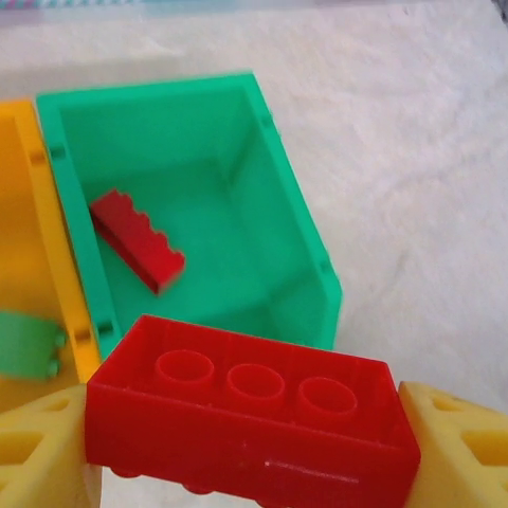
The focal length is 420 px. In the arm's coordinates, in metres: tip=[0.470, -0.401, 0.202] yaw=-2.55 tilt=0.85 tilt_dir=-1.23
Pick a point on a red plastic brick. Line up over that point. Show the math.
Red plastic brick: at (269, 422)
Where the gripper would land: (249, 412)
Gap right in the image ~ -0.003 m
Gap up in the image ~ -0.001 m
Image right, in the arm's axes = (cos(yaw), sin(yaw)) = (cos(-2.55), sin(-2.55)) = (-0.830, -0.558)
Image up, in the arm's axes = (-sin(yaw), cos(yaw)) = (0.558, -0.830)
Move = gap right * image right + gap up * image up = -0.003 * (-0.830, -0.558) + (-0.001) * (0.558, -0.830) = (0.002, 0.003) m
New position = tip + move = (0.470, -0.401) + (0.002, 0.003) = (0.472, -0.398) m
Distance to move = sqrt(0.002**2 + 0.003**2) = 0.004 m
Lined up to begin with (within 0.02 m)? 0.004 < 0.02, so yes
